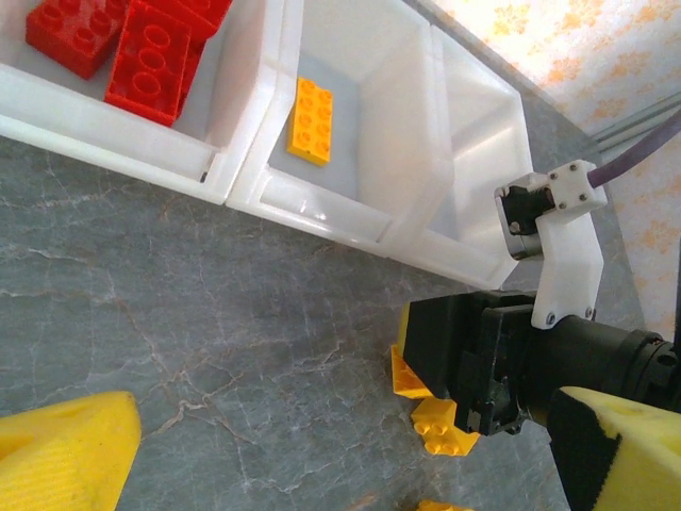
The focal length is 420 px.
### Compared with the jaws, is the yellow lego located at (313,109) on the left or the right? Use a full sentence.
With respect to the fingers, the yellow lego located at (313,109) is located on the left.

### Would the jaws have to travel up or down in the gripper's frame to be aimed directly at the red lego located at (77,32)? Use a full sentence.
In gripper coordinates, the vertical direction toward the red lego located at (77,32) is up.

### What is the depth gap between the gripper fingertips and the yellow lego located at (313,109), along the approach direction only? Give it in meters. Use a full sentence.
The axial distance from the jaws to the yellow lego located at (313,109) is 0.26 m.

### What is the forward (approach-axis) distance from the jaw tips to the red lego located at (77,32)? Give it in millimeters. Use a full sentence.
Along the tool axis, the red lego located at (77,32) sits beyond the tool tip by 168 mm.

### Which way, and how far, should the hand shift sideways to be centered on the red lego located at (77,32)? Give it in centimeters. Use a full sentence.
The side offset from the fingertips to the red lego located at (77,32) works out to 14 cm to the left.

